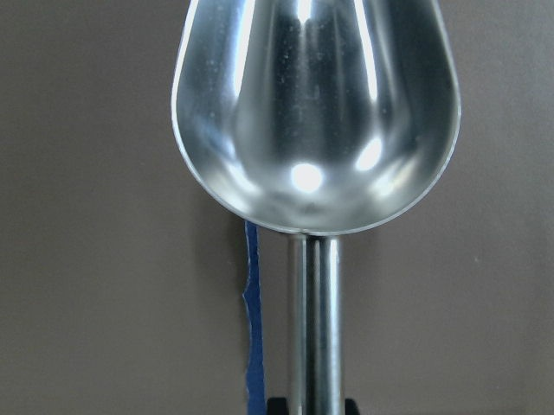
What's the depth of the spot at (69, 134) in this frame? Round it. Reply in plain English.
=> 22 cm or so.
depth of the spot at (172, 184)
Round it. Reply in plain English.
=> 22 cm or so.
Can you tell how far the spot at (146, 392) is from the camera? Round it. Reply in plain English.
=> Close to 22 cm.
What's the depth of the spot at (532, 360) in this frame? Round it. Reply in plain English.
=> The spot at (532, 360) sits about 22 cm away.
distance the spot at (172, 184) and the spot at (365, 392)
Round it. Reply in plain English.
=> About 15 cm.
